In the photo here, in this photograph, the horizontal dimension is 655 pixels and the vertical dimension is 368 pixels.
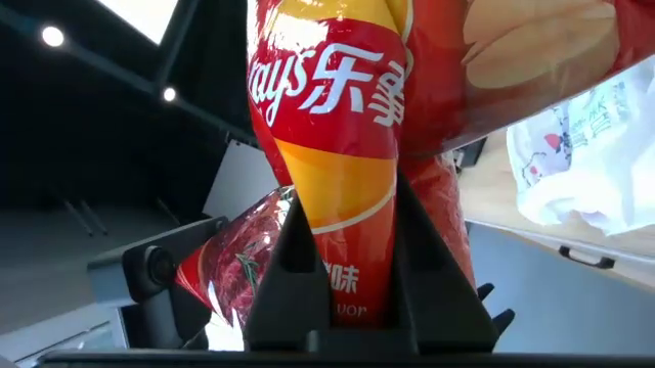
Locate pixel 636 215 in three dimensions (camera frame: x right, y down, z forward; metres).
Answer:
(0.306, 0.032, 0.330)

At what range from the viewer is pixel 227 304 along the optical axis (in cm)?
11.6

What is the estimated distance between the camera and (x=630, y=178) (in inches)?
12.23

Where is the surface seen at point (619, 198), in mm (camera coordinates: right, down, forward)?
(281, 15, 320)

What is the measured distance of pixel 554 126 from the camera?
1.546 feet

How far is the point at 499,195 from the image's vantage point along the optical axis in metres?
0.853

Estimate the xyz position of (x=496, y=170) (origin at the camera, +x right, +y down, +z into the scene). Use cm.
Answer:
(49.5, -3.8, 97.3)

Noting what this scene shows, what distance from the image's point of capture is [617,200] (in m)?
0.322

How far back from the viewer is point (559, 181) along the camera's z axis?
31.8 centimetres

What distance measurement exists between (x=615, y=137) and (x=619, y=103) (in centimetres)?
3.7

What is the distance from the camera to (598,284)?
1723mm

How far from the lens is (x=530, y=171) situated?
45.6 centimetres

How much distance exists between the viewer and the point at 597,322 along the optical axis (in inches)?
64.62

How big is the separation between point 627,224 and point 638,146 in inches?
3.65
